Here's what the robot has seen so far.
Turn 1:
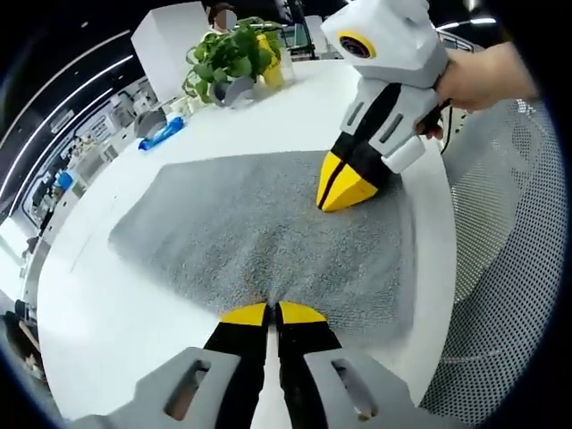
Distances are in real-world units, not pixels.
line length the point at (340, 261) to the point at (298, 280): 3 centimetres
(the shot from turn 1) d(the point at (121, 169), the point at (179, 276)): 60 centimetres
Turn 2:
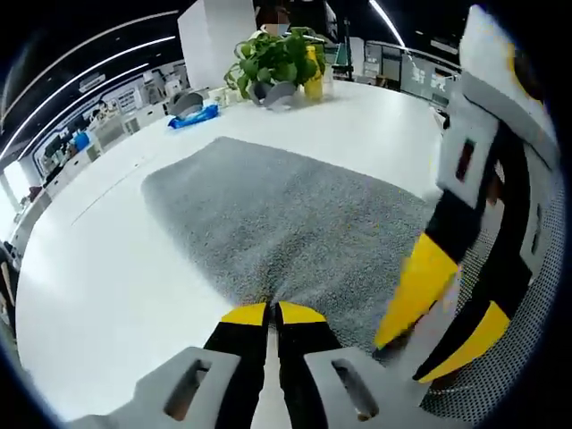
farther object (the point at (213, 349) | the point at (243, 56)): The point at (243, 56)
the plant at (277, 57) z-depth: 43 centimetres
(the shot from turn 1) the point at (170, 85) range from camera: 223 centimetres
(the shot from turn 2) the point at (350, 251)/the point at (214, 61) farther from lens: The point at (214, 61)
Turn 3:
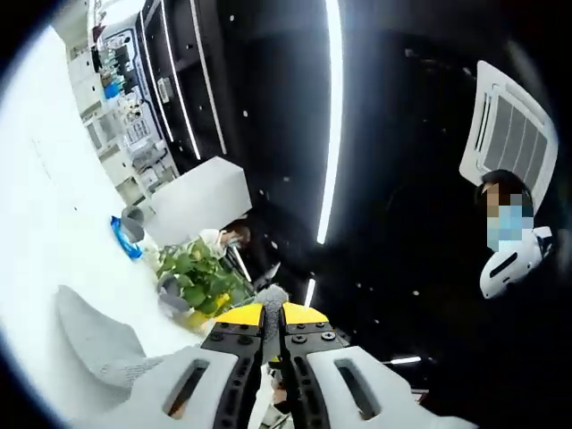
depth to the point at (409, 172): 154 centimetres
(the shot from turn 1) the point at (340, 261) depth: 13 centimetres
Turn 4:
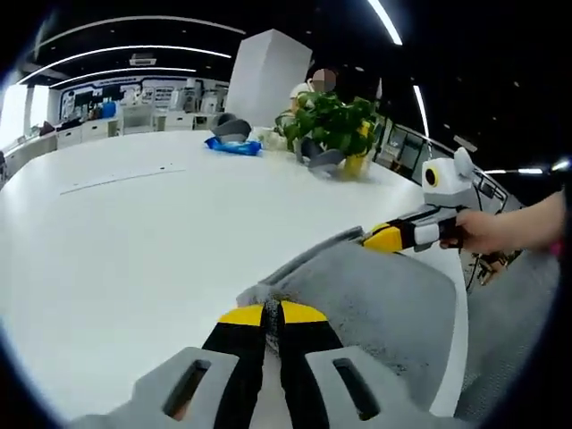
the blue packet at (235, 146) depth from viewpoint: 53 centimetres
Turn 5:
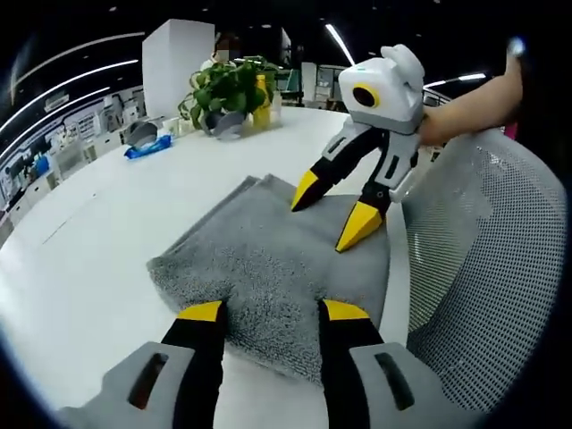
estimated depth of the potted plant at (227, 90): 50 centimetres
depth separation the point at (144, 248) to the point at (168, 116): 227 centimetres
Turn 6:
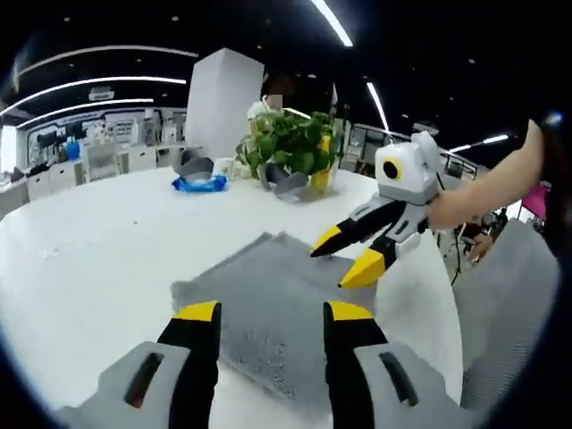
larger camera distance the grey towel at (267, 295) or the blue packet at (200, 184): The blue packet
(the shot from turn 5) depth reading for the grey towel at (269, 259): 14 centimetres
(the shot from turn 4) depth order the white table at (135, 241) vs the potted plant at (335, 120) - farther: The potted plant
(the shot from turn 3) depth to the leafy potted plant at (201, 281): 63 centimetres
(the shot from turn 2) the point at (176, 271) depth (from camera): 15 centimetres
